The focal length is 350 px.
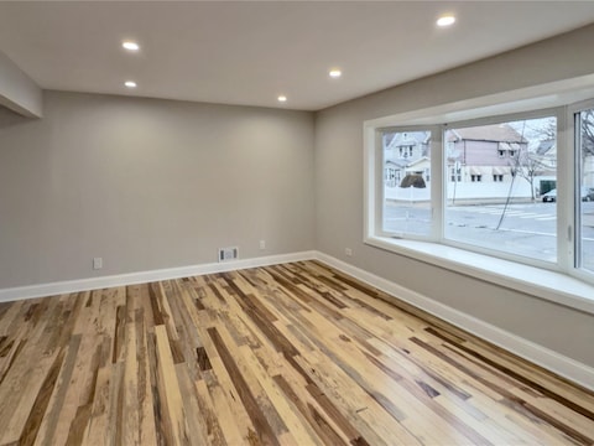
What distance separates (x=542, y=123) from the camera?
3.01 meters

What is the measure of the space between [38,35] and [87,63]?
0.64m

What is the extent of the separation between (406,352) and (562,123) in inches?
90.9

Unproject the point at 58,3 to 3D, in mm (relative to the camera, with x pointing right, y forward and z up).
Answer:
(-1430, 2205, 1325)

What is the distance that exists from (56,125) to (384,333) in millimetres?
4453

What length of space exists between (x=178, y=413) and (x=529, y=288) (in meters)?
2.66

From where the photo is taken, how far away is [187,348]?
3006 millimetres

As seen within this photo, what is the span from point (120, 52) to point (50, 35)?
1.58 ft

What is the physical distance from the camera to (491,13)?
2163mm

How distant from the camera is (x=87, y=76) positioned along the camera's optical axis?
3.74m

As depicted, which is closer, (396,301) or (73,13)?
(73,13)

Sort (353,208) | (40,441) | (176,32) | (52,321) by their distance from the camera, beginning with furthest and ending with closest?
(353,208), (52,321), (176,32), (40,441)

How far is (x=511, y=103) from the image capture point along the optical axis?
9.25 feet

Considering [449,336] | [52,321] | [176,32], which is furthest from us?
[52,321]

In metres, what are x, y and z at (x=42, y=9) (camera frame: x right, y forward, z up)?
(-1.58, 2.29, 1.33)

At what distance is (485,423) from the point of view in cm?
198

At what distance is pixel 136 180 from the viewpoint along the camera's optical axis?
15.7ft

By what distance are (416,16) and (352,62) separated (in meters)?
0.98

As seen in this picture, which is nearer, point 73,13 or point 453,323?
point 73,13

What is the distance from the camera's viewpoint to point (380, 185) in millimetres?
4680

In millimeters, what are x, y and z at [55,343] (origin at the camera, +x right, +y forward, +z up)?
(-2089, 3173, -1048)

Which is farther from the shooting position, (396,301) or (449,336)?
(396,301)

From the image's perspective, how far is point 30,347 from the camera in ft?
10.2
